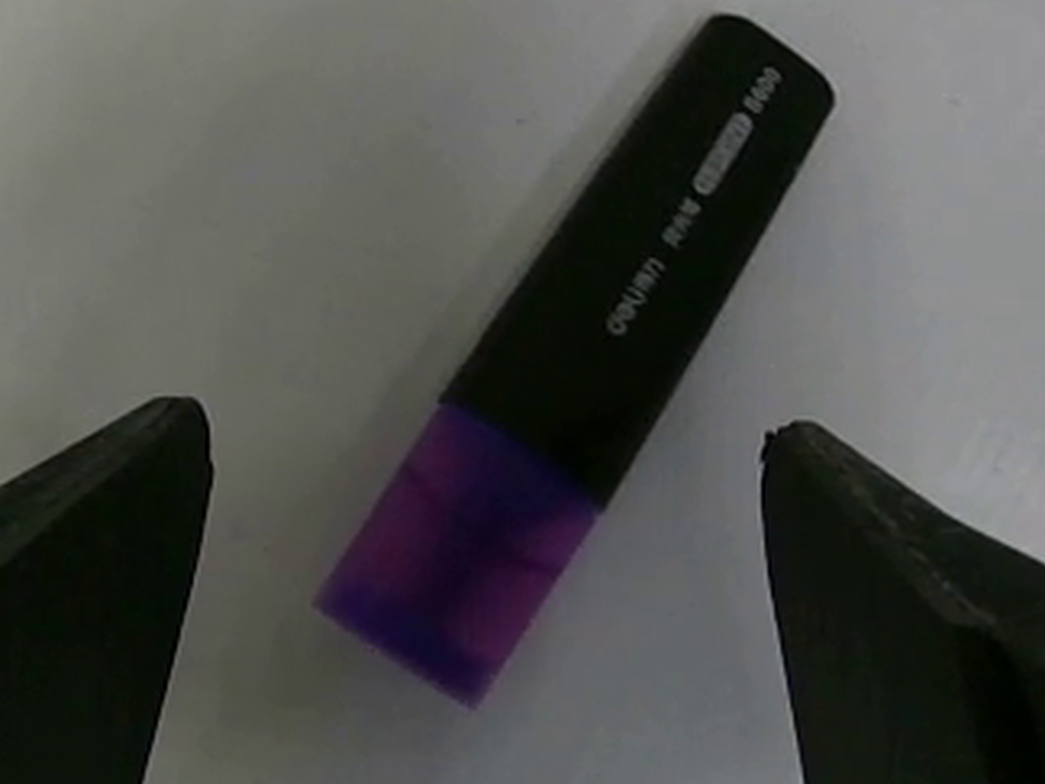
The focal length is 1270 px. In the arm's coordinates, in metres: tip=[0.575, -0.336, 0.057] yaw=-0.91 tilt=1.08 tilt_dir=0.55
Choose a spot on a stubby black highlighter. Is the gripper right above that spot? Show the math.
Stubby black highlighter: pixel (524, 450)
Going straight down, the gripper lands at: (456, 449)
Gap right in the picture ≈ 0.009 m
Gap up in the picture ≈ 0.000 m
Picture right, in the arm's axes = (cos(yaw), sin(yaw)) = (cos(-0.91), sin(-0.91)) = (0.614, -0.790)
Picture up, in the arm's axes = (-sin(yaw), cos(yaw)) = (0.790, 0.614)
Move = gap right × picture right + gap up × picture up = 0.009 × (0.614, -0.790) + 0.000 × (0.790, 0.614) = (0.006, -0.007) m
Goal = tip + move = (0.575, -0.336) + (0.006, -0.007) = (0.581, -0.343) m
Length of the move = √(0.006² + (-0.007)²) = 0.009 m
Lined up (within 0.02 m)? 0.009 < 0.02, so yes
